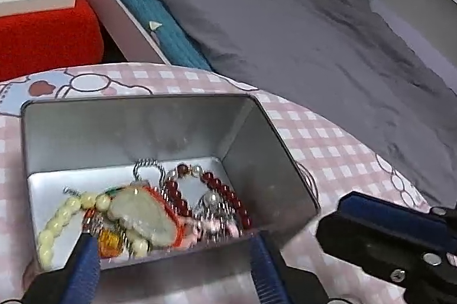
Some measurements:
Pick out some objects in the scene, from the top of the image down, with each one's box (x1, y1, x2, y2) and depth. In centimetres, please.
gray metal box: [21, 94, 319, 290], 21.8 cm
pale jade pendant: [108, 187, 179, 248], 20.8 cm

